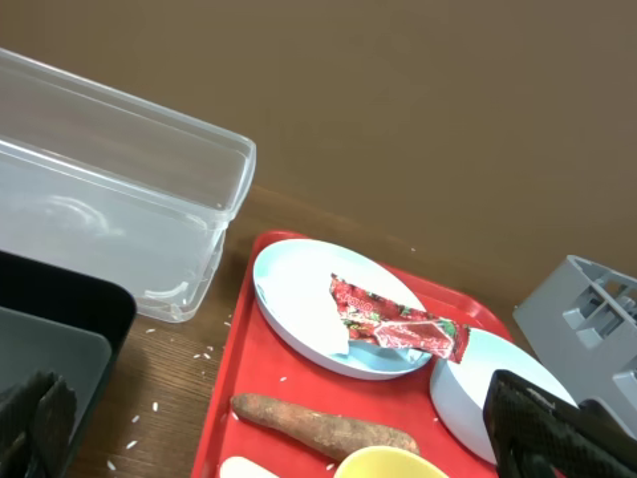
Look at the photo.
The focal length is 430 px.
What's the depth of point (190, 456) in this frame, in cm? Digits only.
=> 24.9
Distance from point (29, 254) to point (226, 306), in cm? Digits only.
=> 16.3
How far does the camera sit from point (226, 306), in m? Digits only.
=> 0.373
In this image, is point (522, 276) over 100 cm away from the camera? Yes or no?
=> No
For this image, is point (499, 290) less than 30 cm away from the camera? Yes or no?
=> No
